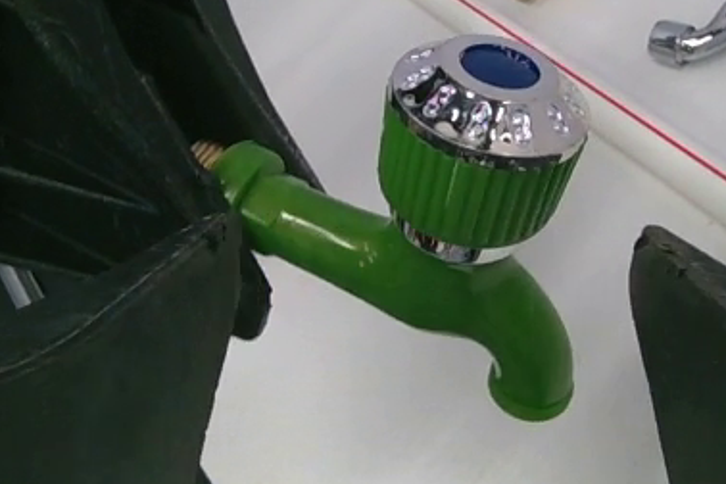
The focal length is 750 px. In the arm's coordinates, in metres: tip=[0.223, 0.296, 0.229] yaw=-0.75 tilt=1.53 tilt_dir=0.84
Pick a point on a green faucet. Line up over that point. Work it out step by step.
Green faucet: pixel (483, 121)
Going straight down, the gripper lands at: (430, 241)
Offset right in the image ≈ 0.020 m
Offset up in the image ≈ 0.006 m
Image right, in the arm's axes = (cos(yaw), sin(yaw)) = (cos(-0.75), sin(-0.75)) = (0.732, -0.682)
Image up, in the arm's axes = (-sin(yaw), cos(yaw)) = (0.682, 0.732)
Move = offset right × image right + offset up × image up = 0.020 × (0.732, -0.682) + 0.006 × (0.682, 0.732) = (0.019, -0.009) m
Goal = tip + move = (0.223, 0.296) + (0.019, -0.009) = (0.242, 0.287) m
Length of the move = √(0.019² + (-0.009)²) = 0.021 m
Already lined up (within 0.02 m)? 0.021 ≥ 0.02, so no
